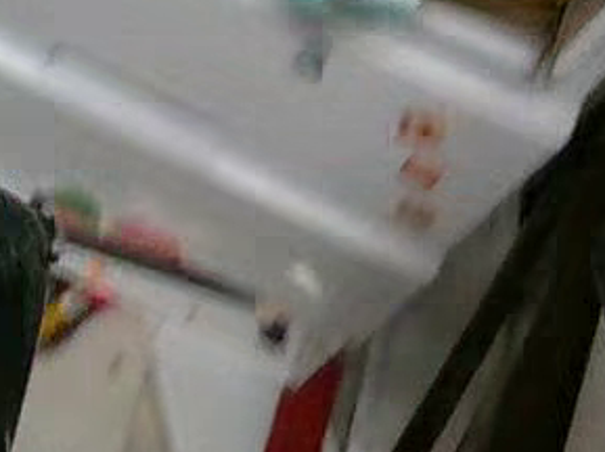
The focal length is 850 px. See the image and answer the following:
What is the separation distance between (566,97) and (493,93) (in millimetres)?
33

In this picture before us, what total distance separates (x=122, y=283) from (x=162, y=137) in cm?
26.3

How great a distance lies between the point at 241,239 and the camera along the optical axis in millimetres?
575

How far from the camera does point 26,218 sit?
0.093 m

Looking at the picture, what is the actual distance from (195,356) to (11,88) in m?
0.338

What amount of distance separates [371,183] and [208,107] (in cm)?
9.9

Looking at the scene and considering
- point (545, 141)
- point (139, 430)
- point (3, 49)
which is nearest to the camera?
point (545, 141)

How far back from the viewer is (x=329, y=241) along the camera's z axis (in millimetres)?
528

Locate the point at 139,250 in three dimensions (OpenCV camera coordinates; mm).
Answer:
(-130, 19, 681)

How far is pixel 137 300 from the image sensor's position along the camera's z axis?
2.468 ft

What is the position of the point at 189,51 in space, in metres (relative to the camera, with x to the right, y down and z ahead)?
(-0.058, -0.089, 0.433)

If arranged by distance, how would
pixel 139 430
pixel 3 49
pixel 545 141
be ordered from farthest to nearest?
pixel 139 430, pixel 3 49, pixel 545 141

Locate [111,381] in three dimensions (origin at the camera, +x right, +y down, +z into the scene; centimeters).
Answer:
(-16.8, 13.7, 75.5)

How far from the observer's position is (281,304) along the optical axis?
664 millimetres

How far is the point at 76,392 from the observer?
745mm

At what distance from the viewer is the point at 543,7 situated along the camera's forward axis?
346mm

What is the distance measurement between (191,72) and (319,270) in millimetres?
181

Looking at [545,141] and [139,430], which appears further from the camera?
[139,430]

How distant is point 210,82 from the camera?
1.479 feet

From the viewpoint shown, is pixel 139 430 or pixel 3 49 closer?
pixel 3 49

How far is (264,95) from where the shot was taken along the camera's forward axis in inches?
17.42

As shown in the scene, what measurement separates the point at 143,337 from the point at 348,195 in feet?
1.129
